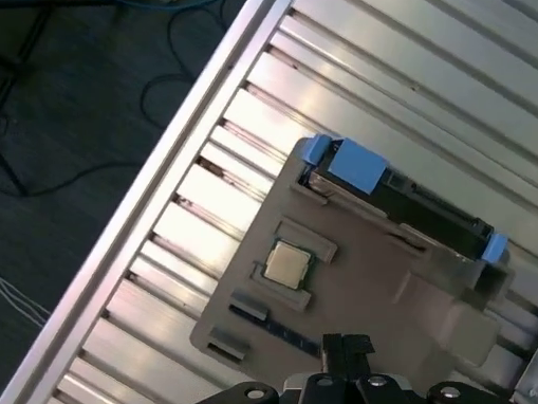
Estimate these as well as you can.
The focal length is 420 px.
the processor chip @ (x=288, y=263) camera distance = 35.4 cm.
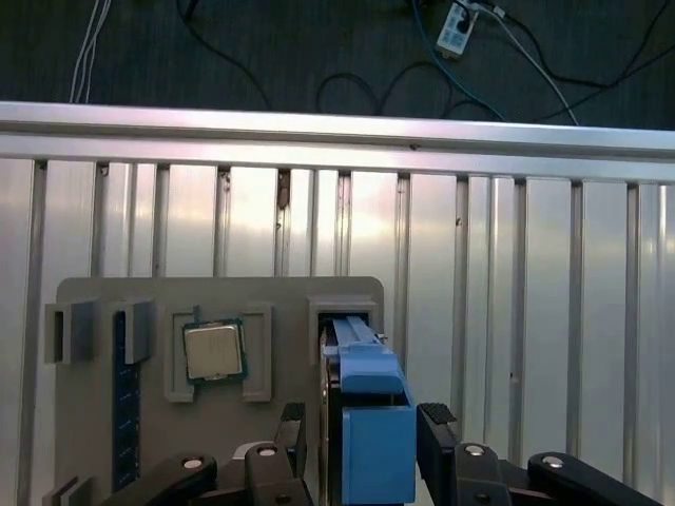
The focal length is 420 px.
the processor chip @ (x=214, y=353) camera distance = 25.0 cm.
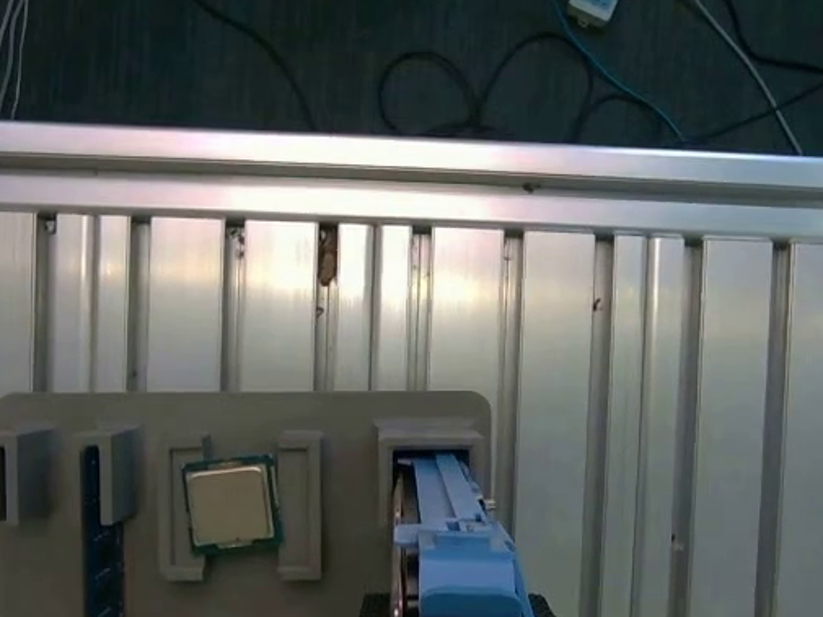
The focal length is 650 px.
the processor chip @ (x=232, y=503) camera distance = 25.8 cm.
